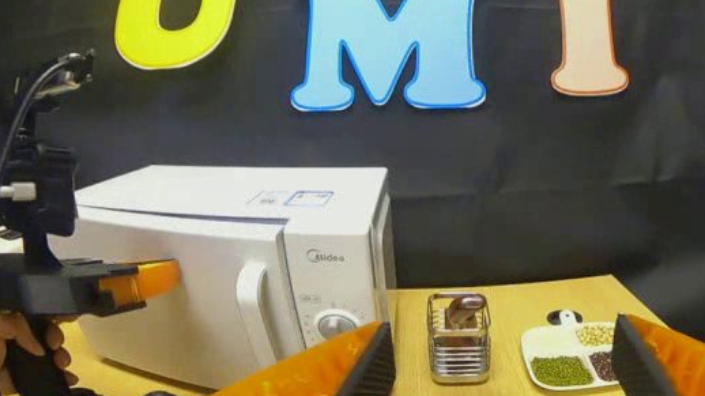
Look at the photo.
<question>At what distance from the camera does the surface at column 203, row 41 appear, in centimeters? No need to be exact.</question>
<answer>75 cm</answer>
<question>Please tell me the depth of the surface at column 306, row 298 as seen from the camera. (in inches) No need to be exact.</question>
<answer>16 in</answer>
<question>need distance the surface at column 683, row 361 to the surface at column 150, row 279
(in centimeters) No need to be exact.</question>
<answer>39 cm</answer>
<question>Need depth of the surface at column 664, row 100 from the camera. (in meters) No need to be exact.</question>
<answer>0.65 m</answer>
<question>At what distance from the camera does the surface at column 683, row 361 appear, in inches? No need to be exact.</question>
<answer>4 in</answer>
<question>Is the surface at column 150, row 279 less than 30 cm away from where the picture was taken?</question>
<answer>no</answer>
